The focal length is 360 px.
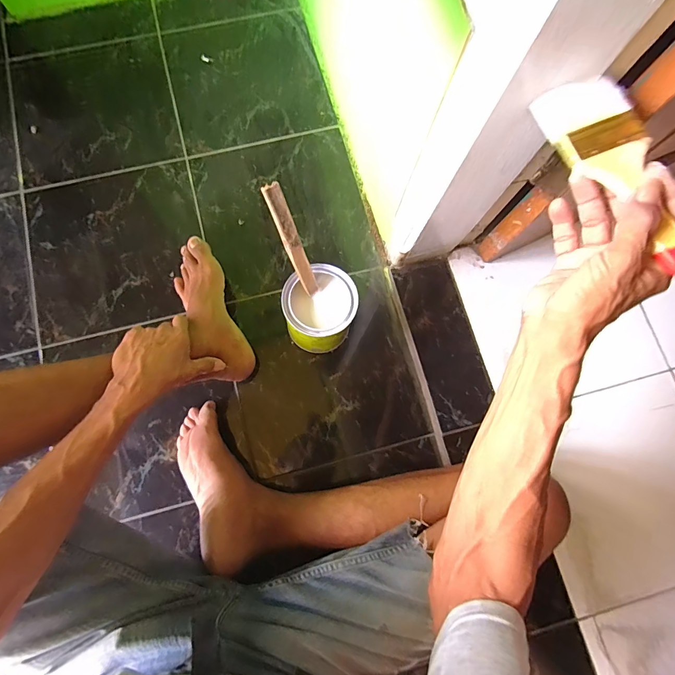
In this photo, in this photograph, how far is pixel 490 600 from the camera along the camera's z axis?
288 mm

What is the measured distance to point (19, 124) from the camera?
26.02 inches

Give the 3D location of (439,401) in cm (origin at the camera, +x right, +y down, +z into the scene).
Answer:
(16.4, 10.5, 58.8)

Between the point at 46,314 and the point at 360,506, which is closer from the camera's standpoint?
the point at 360,506

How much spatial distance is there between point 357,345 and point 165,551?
0.393 metres

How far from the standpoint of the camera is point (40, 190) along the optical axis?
64.0 cm

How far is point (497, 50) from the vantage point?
291 millimetres

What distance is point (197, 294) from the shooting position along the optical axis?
1.767ft

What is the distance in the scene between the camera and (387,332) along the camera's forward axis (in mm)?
612

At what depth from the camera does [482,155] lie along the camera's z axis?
37.7 cm

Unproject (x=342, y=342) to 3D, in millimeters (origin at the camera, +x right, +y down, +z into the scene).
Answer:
(8, 9, 608)

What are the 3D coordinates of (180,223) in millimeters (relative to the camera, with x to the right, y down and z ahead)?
(-282, -203, 641)

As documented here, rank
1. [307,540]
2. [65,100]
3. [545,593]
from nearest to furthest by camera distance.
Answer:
[307,540], [545,593], [65,100]

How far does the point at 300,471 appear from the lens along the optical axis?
1.845 feet

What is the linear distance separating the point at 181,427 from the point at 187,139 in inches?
20.99

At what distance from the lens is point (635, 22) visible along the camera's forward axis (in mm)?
276

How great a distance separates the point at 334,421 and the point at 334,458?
5.7 centimetres

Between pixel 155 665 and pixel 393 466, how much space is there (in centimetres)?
37.5

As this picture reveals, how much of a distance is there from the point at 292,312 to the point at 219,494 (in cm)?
27.2

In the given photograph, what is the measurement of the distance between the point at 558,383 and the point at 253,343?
0.445 m

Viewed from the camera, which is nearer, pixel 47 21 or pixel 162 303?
pixel 162 303

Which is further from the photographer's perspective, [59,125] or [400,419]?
[59,125]

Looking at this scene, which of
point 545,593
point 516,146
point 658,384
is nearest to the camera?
point 516,146
